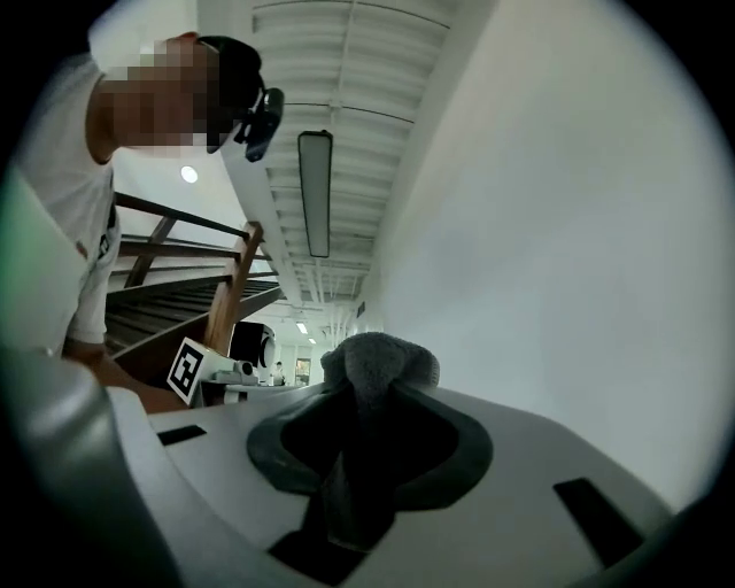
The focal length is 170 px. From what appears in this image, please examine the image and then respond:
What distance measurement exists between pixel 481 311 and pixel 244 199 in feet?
6.333

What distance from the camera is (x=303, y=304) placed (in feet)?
12.010

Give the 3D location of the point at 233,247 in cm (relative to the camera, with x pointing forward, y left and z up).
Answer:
(133.7, 127.1, 44.0)

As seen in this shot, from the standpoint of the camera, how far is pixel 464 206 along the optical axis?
0.501m

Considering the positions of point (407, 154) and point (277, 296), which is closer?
point (407, 154)

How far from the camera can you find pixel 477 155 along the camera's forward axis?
0.415m

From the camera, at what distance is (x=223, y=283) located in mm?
1180

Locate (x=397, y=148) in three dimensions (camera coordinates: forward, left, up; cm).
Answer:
(117.1, -22.4, 120.3)

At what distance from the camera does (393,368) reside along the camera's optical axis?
9.6 cm

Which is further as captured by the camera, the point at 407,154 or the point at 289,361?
the point at 289,361

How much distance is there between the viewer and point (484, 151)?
383 millimetres

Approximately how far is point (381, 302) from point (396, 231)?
57.2cm

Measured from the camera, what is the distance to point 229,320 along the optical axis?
1129mm

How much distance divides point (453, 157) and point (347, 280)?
8.074ft

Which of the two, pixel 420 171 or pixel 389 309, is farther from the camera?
pixel 389 309

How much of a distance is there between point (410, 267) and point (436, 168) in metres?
0.514

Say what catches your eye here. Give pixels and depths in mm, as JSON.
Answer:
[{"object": "cloth", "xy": [374, 369], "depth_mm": 95}]

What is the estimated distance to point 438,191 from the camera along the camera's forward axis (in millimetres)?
665
